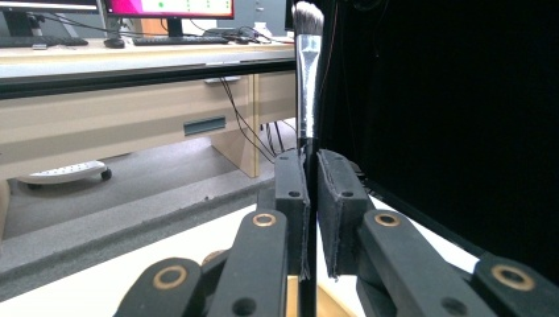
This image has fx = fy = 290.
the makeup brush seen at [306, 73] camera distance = 9.8 cm.
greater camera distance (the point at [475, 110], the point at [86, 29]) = The point at [86, 29].
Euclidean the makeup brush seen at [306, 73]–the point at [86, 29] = 193.3 cm.
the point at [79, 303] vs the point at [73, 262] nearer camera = The point at [79, 303].
